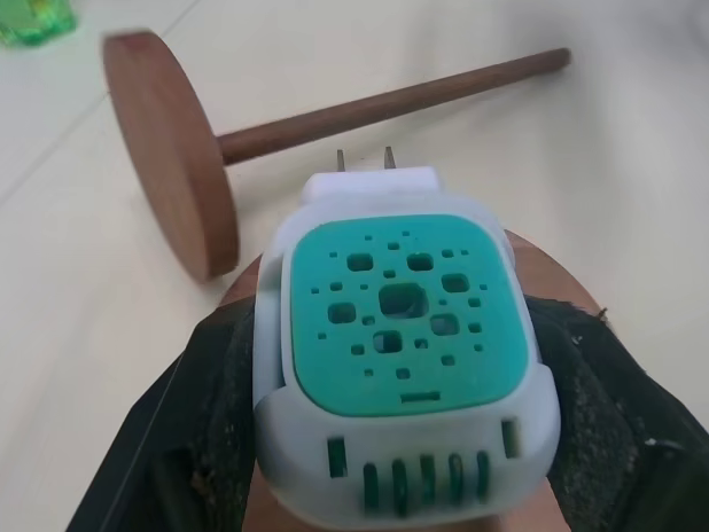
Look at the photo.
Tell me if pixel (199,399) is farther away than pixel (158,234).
No.
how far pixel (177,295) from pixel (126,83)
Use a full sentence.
The estimated distance from pixel (126,83) to pixel (177,295) is 0.081 meters.
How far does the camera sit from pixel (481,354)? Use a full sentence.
The range from the camera to pixel (481,354) is 0.069 meters.
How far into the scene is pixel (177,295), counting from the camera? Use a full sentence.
The camera is separated from pixel (177,295) by 0.183 meters.
